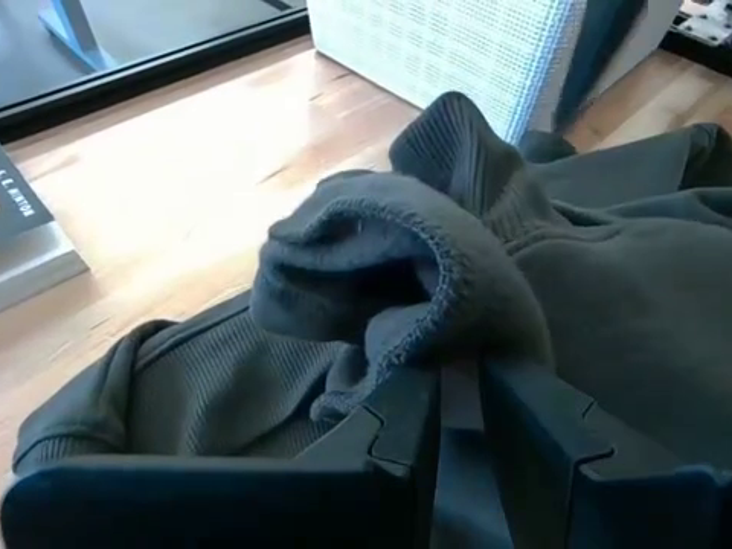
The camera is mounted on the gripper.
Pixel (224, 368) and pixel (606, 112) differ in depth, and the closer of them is pixel (224, 368).
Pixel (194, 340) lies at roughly 0.262 metres from the camera.
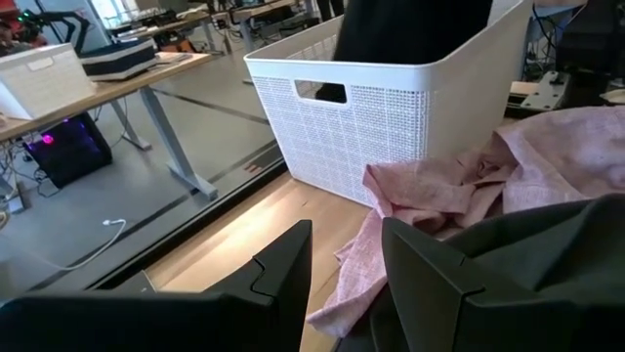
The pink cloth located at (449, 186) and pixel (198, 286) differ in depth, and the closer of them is the pink cloth located at (449, 186).
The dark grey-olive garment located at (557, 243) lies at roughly 0.222 metres from the camera.
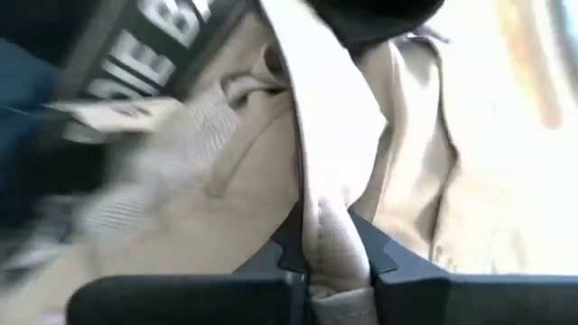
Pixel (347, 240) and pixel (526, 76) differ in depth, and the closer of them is pixel (347, 240).
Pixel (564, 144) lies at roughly 0.274 metres from the camera.
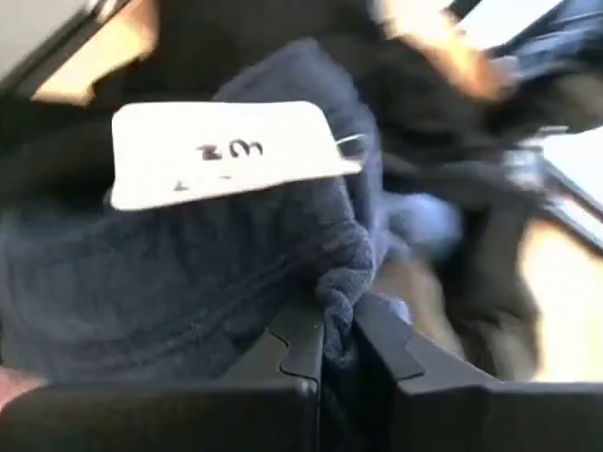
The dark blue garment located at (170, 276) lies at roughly 0.123 metres from the camera.
